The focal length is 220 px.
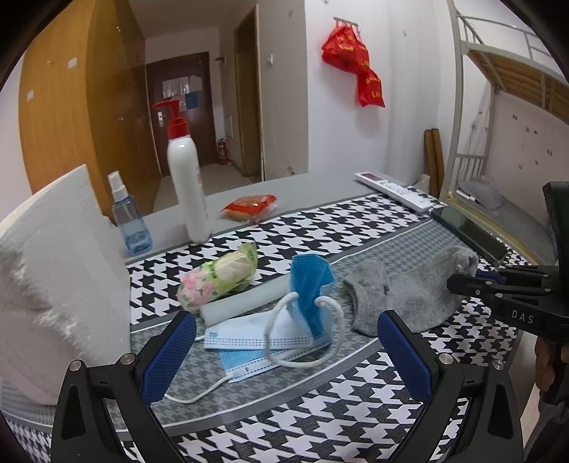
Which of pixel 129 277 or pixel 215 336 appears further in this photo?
pixel 129 277

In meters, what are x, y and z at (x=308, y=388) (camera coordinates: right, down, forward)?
(0.017, 0.105, 0.140)

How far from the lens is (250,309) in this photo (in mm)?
199

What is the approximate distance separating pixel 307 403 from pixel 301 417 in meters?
0.012

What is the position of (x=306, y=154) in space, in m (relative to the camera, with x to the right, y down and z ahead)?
(0.130, -0.593, 1.302)

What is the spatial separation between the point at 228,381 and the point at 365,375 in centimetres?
10.8

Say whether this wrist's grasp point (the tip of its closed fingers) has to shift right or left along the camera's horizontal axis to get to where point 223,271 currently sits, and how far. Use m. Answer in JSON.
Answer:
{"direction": "left", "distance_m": 0.058}

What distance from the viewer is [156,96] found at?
2.350m

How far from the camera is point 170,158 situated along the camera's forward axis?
22.2 cm

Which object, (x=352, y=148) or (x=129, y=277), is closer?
(x=129, y=277)

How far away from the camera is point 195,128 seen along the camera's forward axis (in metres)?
2.956

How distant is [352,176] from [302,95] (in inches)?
38.58

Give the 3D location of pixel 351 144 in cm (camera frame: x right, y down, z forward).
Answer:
(45.9, -72.1, 136.7)

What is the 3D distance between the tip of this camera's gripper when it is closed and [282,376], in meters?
0.067

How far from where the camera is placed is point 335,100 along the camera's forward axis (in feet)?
3.700

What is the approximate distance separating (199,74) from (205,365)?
152.31 inches

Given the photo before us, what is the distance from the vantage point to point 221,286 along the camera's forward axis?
198 millimetres

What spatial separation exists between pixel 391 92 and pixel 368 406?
187.0 centimetres

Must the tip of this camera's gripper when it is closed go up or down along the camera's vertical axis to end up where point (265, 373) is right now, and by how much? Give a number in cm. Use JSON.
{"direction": "down", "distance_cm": 6.3}

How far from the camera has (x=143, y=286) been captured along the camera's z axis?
0.748ft

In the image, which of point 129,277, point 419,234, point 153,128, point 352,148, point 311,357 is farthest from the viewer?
point 153,128

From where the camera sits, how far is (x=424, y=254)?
256 mm

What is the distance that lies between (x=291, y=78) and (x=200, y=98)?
8.081 feet

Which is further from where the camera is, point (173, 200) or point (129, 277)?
point (173, 200)

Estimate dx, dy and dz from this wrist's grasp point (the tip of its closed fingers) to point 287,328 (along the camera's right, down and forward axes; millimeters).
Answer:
(1, 35, 51)

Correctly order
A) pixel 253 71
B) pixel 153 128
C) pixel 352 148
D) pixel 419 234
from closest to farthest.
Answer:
pixel 419 234 < pixel 352 148 < pixel 253 71 < pixel 153 128

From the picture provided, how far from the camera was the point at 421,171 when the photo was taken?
1880 mm
